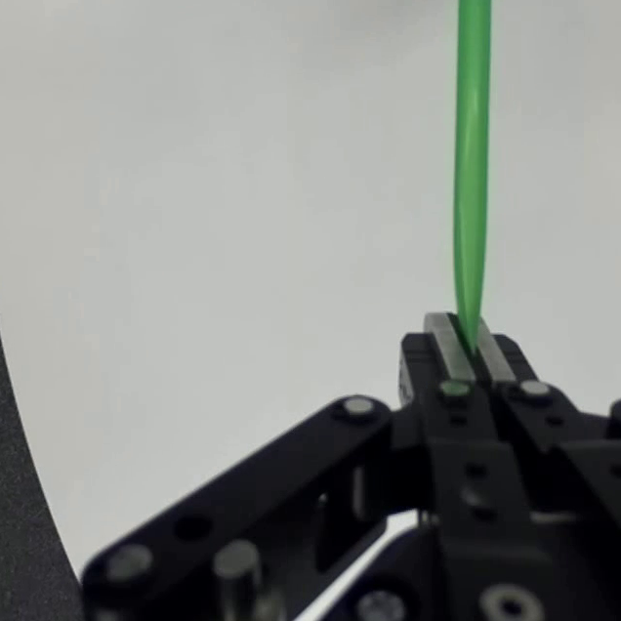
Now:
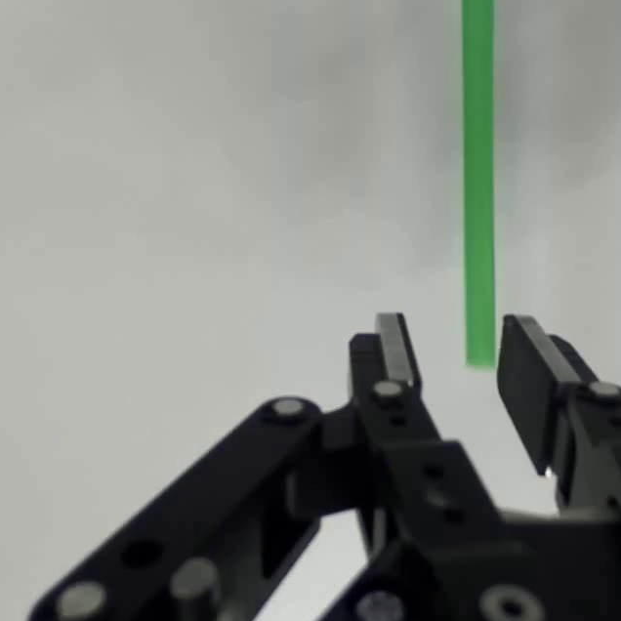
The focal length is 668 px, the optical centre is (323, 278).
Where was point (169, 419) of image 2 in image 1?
[224, 355]
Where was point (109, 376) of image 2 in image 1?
[181, 317]
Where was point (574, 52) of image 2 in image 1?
[561, 112]
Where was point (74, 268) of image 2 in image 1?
[165, 229]
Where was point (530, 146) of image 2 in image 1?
[522, 177]
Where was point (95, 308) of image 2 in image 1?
[177, 262]
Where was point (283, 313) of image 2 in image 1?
[323, 282]
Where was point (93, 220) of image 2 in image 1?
[185, 194]
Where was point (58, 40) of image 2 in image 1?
[177, 55]
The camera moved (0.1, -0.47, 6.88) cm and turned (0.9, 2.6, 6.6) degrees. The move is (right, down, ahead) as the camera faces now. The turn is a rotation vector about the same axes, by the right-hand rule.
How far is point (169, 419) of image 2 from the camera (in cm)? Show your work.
Same point in image 1: (224, 355)
Lens distortion: small
Without the rotation = (224, 355) rotated by (-0.9, -2.6, -6.6) degrees = (203, 379)
Disparity in y = 379 - 419 = -40 px
Pixels from centre = 379 - 278 = 101 px
Depth = (focal length × move down - pixels from centre × move ahead) / disparity = (668 × (-0.47) - 101 × 6.88) / (-40) = (-313.96 - 694.88) / (-40) = -1008.84 / (-40) = 25.2 cm
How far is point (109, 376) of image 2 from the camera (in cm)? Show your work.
Same point in image 1: (181, 317)
Lens distortion: small
Without the rotation = (181, 317) rotated by (-0.9, -2.6, -6.6) degrees = (155, 346)
Disparity in x = 155 - 109 = 46 px
Pixels from centre = 155 - 323 = -168 px
Depth = (focal length × move right - pixels from centre × move ahead) / disparity = (668 × 0.1 - (-168) × 6.88) / 46 = (66.8 - (-1155.84)) / 46 = 1222.64 / 46 = 26.6 cm
